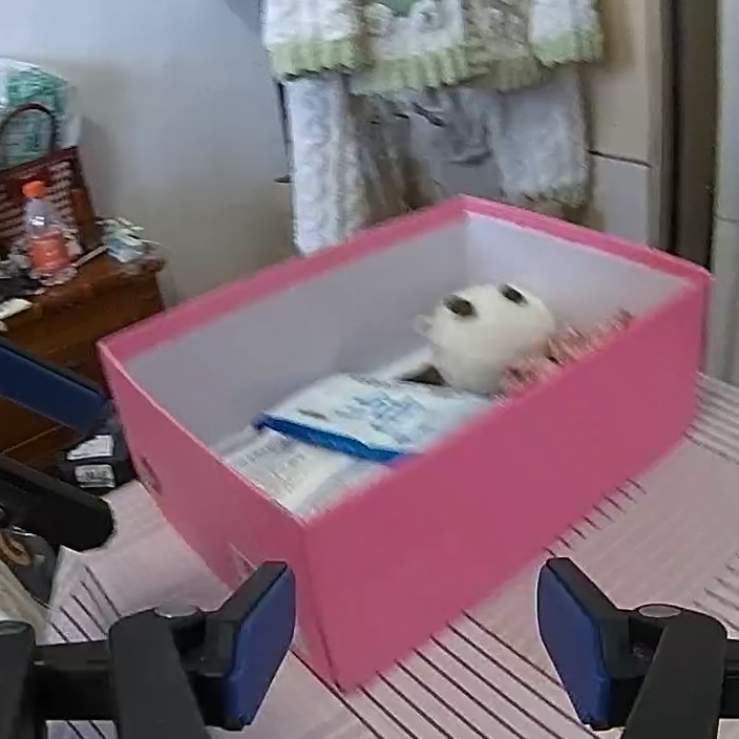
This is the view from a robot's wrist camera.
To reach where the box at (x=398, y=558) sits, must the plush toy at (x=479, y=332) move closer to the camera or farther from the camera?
closer
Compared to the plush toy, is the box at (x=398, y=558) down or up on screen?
down
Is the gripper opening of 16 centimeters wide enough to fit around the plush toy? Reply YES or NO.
YES
